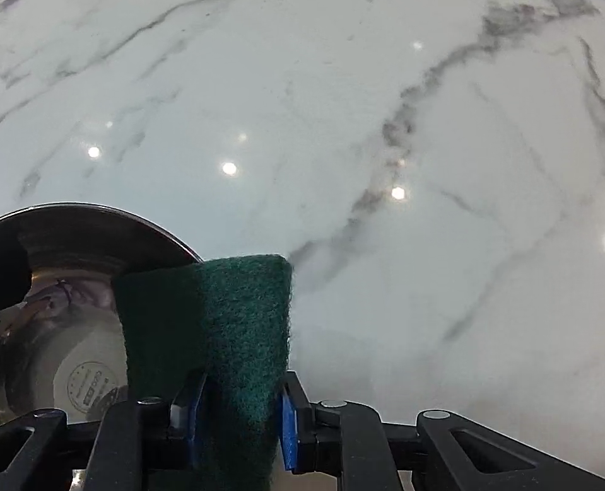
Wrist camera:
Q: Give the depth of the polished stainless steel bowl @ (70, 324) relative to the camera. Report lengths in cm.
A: 16 centimetres from the camera.
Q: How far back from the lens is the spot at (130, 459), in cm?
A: It's about 7 centimetres away.
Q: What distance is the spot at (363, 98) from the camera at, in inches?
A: Somewhere near 11 inches.
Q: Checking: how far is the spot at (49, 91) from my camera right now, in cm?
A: Looks like 32 centimetres.
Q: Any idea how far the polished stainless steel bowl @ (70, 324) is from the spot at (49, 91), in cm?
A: Around 24 centimetres.
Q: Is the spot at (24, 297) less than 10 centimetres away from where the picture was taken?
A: no
